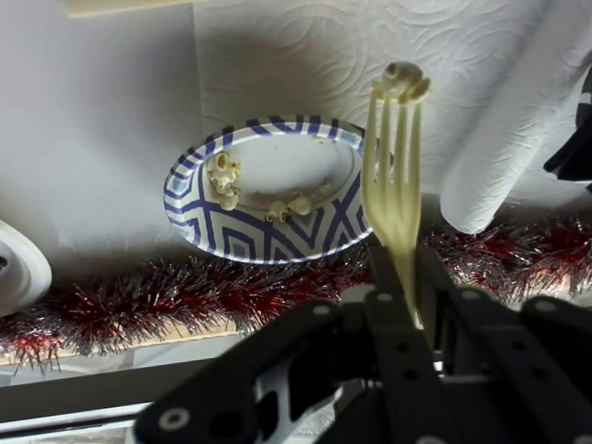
Q: Which is nearest the camera out of pixel (24, 350) and the pale cream fork located at (392, 190)?
A: The pale cream fork located at (392, 190).
Q: how far the pale cream fork located at (392, 190) from pixel (81, 245)
A: Approximately 29.6 centimetres.
Q: Tell me the distance from the viewpoint to pixel (172, 47).
A: Approximately 22.9 centimetres.
Q: quick check: pixel (272, 213) or pixel (100, 261) closer to cam?
A: Pixel (272, 213).
Q: I want to know how far pixel (81, 245) is from the camera.
A: Approximately 37.5 centimetres.
Q: Quick one: depth of pixel (563, 66)?
A: Approximately 23.3 centimetres.
Q: What's the range from the camera to pixel (98, 350)?
A: Approximately 42.2 centimetres.
Q: From pixel (100, 261), how far is pixel (98, 350)?
A: Approximately 8.8 centimetres.
